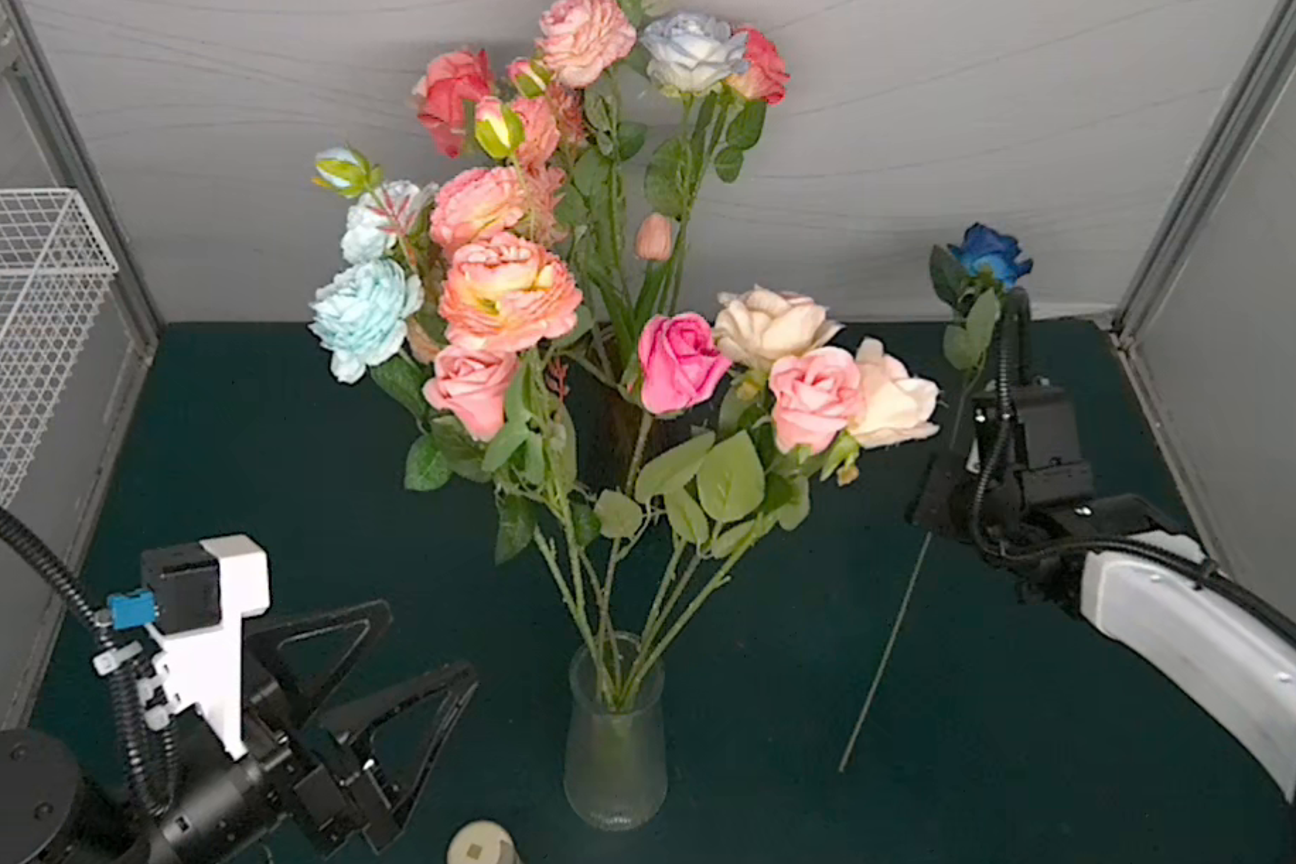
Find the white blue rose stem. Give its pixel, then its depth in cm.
(689, 54), 77.4 cm
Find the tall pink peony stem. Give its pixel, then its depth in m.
(587, 43), 0.760 m
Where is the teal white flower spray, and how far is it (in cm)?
(364, 317), 59.6 cm
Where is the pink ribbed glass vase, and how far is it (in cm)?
(596, 415), 67.8 cm
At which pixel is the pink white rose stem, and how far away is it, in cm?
(817, 392), 59.1 cm
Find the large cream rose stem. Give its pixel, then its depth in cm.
(897, 409), 61.6 cm
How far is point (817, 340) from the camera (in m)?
0.656
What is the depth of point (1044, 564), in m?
0.649
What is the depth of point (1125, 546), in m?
0.613
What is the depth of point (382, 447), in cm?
61.8
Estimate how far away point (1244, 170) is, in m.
1.088
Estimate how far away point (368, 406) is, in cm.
61.3
